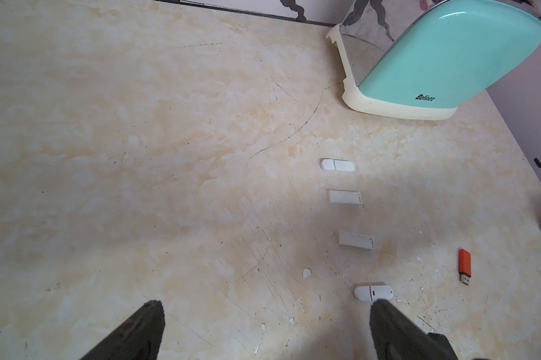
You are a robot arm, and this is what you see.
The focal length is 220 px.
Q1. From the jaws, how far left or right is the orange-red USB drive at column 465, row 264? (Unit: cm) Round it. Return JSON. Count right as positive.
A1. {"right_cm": 33}

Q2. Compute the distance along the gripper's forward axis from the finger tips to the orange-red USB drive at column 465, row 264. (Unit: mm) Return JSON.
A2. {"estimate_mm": 208}

